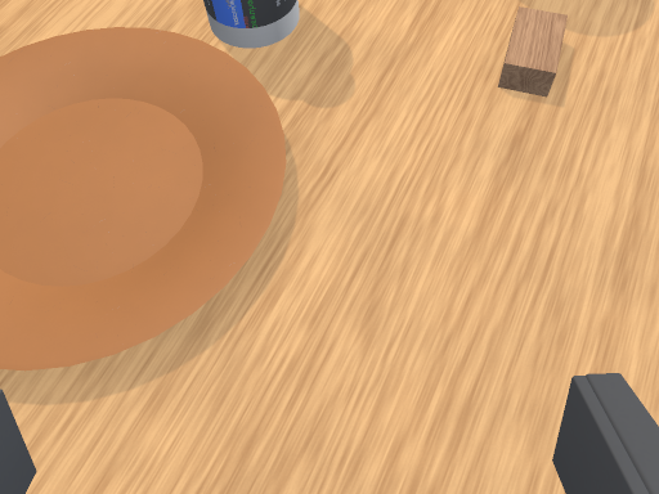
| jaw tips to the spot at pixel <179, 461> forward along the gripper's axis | 9cm |
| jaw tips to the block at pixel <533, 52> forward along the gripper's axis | 26cm |
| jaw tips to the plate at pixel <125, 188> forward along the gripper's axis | 20cm |
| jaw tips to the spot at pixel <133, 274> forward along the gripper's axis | 16cm |
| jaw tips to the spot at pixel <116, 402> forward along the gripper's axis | 11cm |
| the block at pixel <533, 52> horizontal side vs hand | right |
